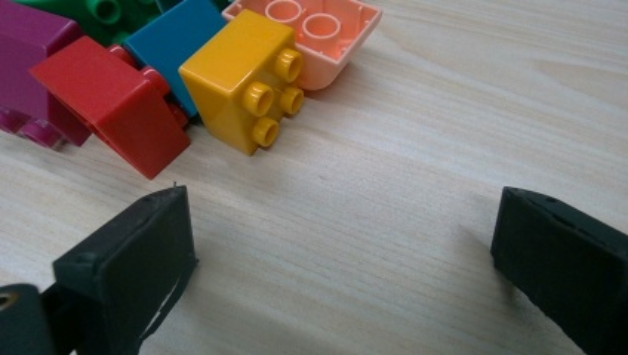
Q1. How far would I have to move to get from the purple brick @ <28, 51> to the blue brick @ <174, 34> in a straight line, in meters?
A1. ~0.042 meters

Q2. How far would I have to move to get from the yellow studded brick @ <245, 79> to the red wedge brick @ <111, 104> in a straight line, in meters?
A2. ~0.036 meters

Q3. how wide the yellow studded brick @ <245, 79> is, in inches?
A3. ~1.6 inches

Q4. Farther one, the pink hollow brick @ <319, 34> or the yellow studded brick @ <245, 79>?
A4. The pink hollow brick

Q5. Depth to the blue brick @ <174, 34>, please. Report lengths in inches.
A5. ~4.0 inches

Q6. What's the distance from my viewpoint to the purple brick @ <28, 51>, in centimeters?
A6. ~9.7 centimeters

